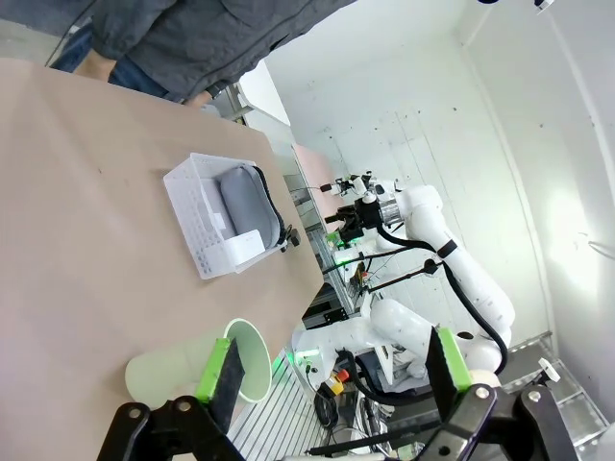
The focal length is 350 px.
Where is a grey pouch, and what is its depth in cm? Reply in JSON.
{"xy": [244, 191], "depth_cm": 73.1}
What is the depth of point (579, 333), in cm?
237.1
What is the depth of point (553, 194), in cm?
225.0
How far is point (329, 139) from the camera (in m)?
3.32
